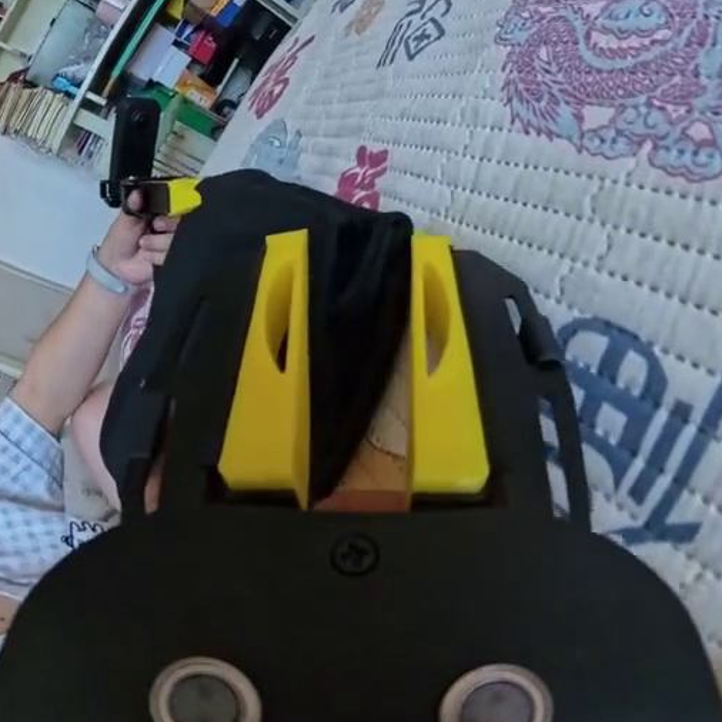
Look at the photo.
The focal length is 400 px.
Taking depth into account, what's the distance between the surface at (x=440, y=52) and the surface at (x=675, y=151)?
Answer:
5.7 in
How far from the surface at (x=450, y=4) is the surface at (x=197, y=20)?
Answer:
86.1 in
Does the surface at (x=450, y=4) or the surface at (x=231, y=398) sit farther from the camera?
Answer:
the surface at (x=450, y=4)
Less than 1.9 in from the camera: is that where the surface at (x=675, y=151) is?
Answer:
no
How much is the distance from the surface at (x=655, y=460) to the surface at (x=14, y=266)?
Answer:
119.6 in
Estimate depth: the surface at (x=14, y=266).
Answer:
78.2 in
